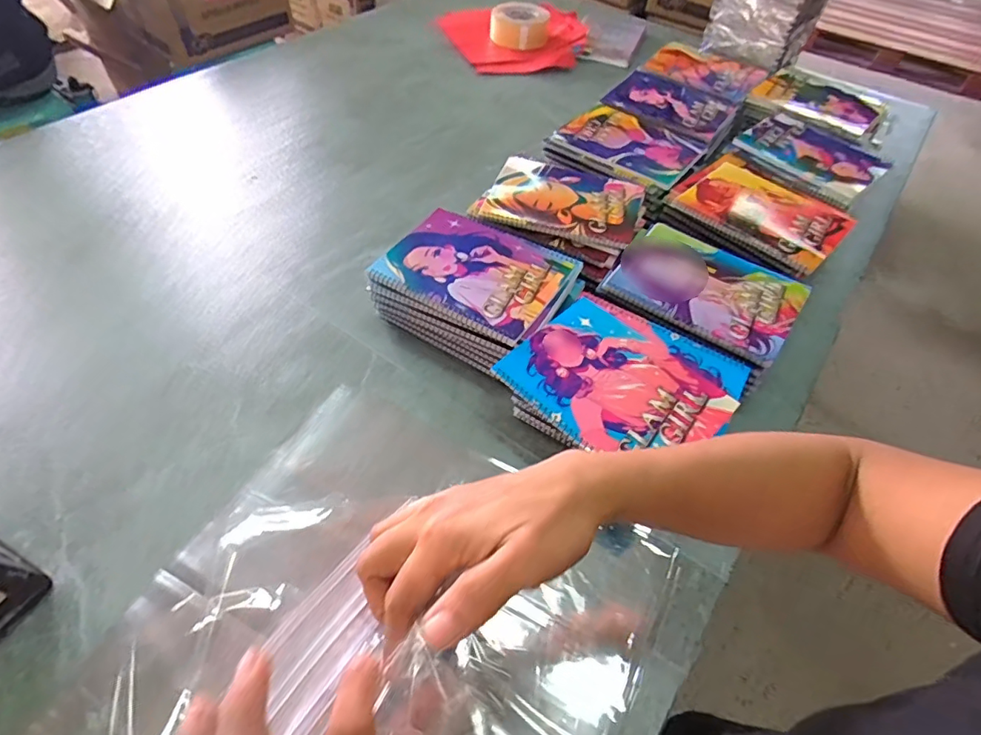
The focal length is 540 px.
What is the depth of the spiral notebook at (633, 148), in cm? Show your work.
Edge pixels: (567, 122), (685, 174)
Physical size ≈ 19.5 cm
Size in the image = √((685 − 567)² + (174 − 122)²) = 129 px
Depth = focal length × physical size ÷ size in the image = 540 × 19.5 ÷ 129 = 81.6 cm
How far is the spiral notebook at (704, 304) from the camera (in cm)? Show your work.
Edge pixels: (623, 251), (790, 329)
Physical size ≈ 21.3 cm
Size in the image = √((790 − 623)² + (329 − 251)²) = 184 px
Depth = focal length × physical size ÷ size in the image = 540 × 21.3 ÷ 184 = 62.5 cm
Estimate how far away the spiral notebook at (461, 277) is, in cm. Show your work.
Edge pixels: (391, 247), (553, 316)
Physical size ≈ 20.2 cm
Size in the image = √((553 − 391)² + (316 − 247)²) = 176 px
Depth = focal length × physical size ÷ size in the image = 540 × 20.2 ÷ 176 = 62.0 cm
